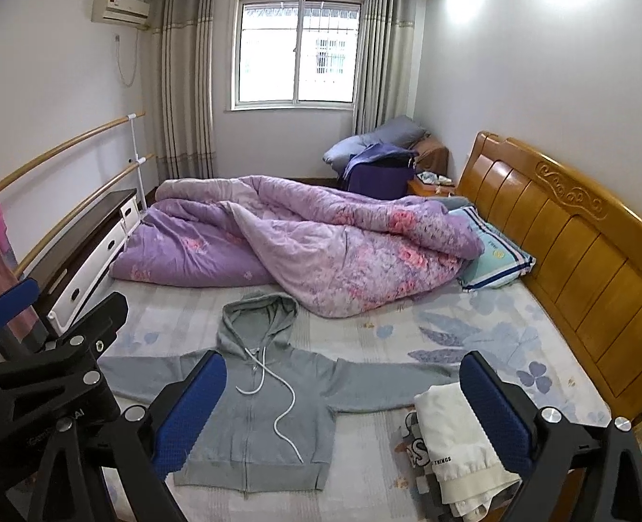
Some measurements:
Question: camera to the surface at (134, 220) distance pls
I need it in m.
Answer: 2.423 metres.

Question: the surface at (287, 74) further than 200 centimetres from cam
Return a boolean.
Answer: true

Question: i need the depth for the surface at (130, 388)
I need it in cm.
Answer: Looks like 73.2 centimetres.

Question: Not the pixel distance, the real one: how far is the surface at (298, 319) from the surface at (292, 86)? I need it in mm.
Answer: That's roughly 3101 millimetres.

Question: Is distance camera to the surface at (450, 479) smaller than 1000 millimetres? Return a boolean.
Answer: true

